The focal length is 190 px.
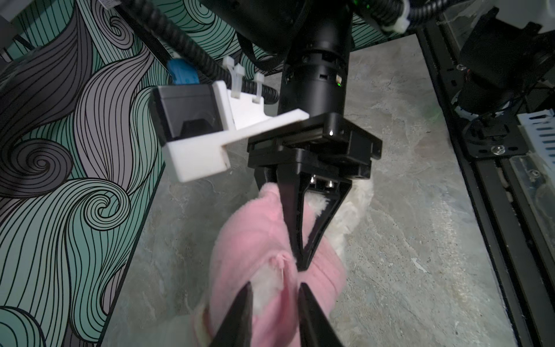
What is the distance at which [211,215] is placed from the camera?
18.32 inches

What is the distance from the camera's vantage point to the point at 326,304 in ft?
0.481

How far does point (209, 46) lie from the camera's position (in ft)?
2.071

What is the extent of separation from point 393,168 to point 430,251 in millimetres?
139

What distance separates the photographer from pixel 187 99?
9.9 centimetres

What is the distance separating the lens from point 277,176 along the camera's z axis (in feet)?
0.468

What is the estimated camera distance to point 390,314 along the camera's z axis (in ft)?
0.914

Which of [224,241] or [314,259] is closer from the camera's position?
[224,241]

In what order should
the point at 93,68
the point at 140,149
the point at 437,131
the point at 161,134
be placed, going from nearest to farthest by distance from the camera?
the point at 161,134, the point at 437,131, the point at 93,68, the point at 140,149

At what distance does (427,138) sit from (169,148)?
0.431 m

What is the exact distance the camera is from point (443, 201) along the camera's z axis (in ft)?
1.023

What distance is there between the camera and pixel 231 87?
0.413 feet

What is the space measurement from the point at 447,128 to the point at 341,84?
1.096 feet

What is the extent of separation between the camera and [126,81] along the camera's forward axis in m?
0.565

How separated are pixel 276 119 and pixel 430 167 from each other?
349 millimetres

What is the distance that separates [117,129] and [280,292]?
25.21 inches

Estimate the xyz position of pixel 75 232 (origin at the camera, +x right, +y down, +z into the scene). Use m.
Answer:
(-0.451, 0.115, 0.442)

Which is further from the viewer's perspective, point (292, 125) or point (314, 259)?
point (314, 259)

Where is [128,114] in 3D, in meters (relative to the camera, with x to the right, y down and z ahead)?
(-0.421, -0.174, 0.565)

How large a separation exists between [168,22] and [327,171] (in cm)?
12.1

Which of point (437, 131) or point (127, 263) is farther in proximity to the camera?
point (127, 263)

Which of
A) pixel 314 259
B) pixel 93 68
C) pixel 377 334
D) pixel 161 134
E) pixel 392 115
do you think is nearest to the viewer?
pixel 161 134

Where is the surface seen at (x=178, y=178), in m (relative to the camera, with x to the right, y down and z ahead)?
(-0.048, 0.000, 0.099)
